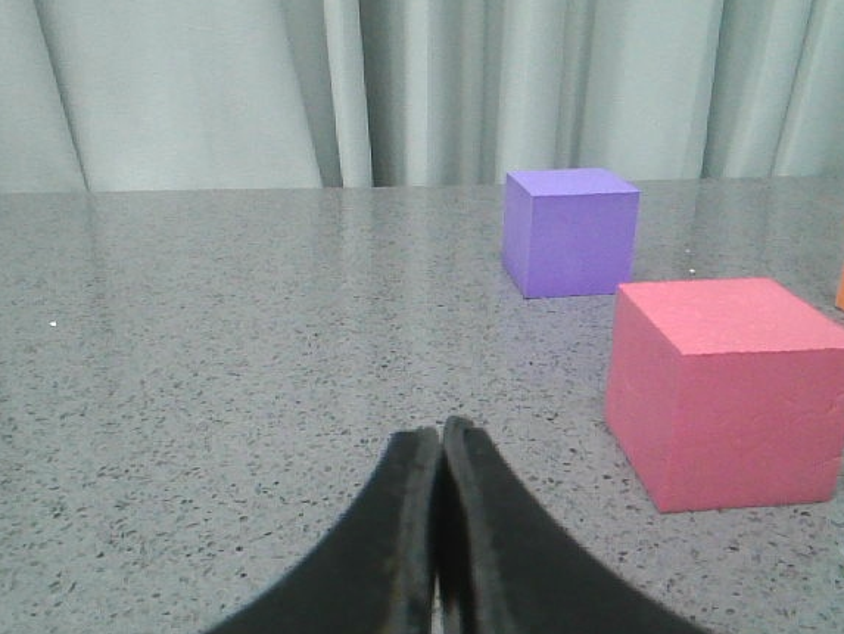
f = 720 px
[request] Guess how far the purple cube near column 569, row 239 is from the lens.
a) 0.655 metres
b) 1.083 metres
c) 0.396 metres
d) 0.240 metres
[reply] c
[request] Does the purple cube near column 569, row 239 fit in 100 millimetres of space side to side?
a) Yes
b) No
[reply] a
